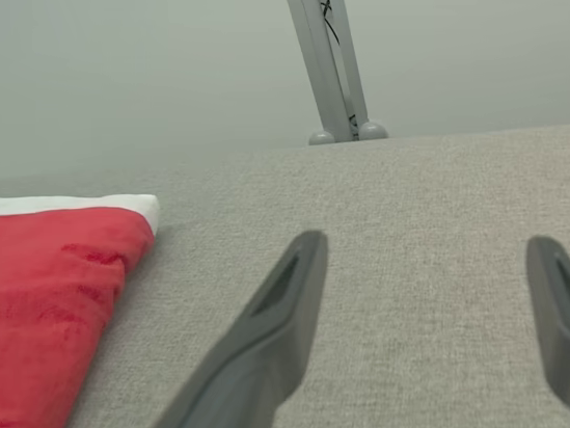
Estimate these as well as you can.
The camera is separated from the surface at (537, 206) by 0.256 meters.
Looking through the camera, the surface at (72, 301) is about 0.252 meters away.
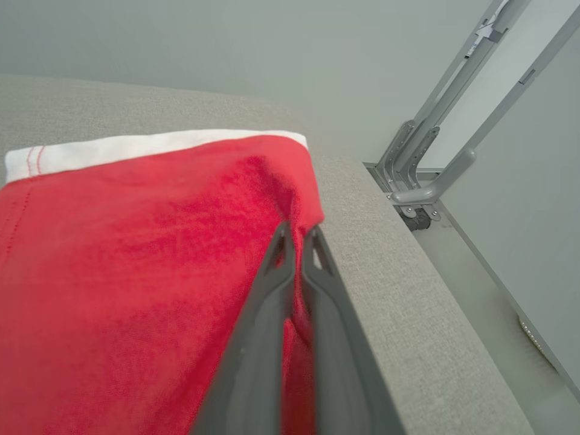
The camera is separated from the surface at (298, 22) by 0.550 meters.
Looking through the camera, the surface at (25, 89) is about 0.247 meters away.
